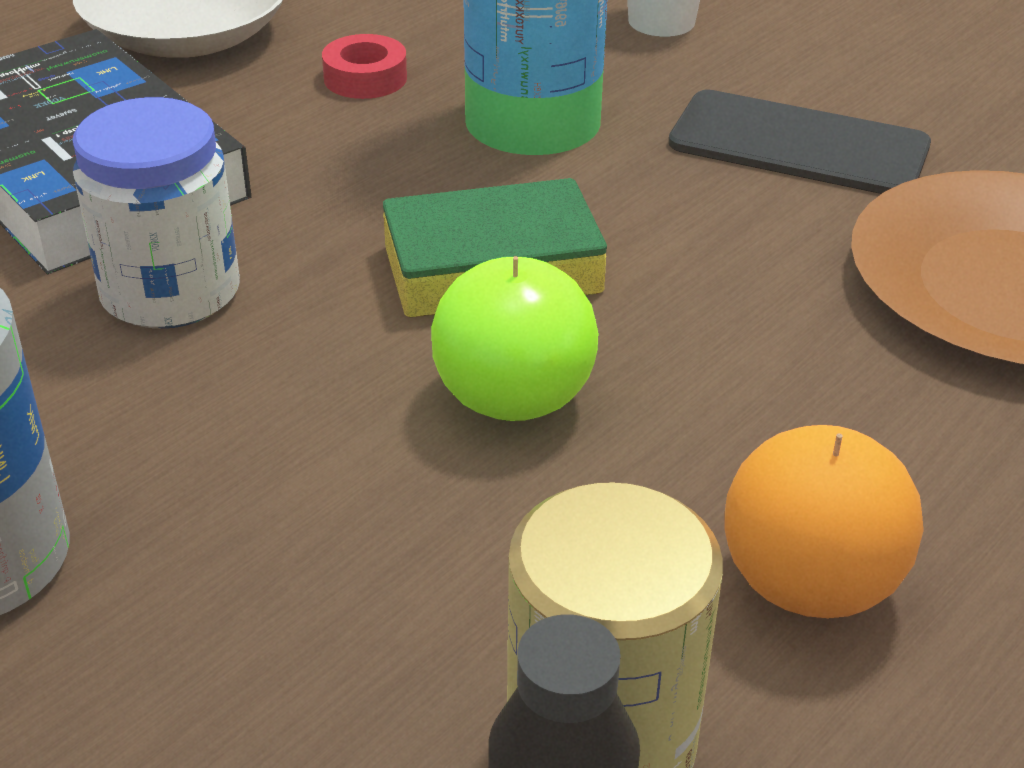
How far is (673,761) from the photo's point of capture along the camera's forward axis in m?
0.538

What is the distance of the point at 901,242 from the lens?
83.4cm

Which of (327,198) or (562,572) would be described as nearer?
(562,572)

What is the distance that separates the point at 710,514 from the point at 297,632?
0.196 m

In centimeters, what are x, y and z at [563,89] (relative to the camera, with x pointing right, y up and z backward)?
(3.1, 18.0, -89.8)

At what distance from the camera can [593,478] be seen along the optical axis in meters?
0.696

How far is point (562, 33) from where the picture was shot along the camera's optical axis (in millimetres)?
874

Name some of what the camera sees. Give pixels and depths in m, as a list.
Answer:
- can (631, 590): 0.493 m
- phone (800, 141): 0.923 m

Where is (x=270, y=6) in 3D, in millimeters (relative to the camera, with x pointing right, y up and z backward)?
(-171, 267, -1042)

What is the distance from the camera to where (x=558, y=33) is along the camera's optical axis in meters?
0.873

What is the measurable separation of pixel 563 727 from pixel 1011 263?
50.9cm

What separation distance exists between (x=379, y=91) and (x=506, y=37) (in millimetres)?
132

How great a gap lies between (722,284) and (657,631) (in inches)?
14.47

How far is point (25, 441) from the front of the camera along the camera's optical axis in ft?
1.943

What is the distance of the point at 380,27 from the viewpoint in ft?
3.473

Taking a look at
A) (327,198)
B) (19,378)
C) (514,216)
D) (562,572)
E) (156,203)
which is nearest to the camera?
(562,572)

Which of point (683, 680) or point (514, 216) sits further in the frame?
point (514, 216)

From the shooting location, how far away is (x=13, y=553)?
60.7cm
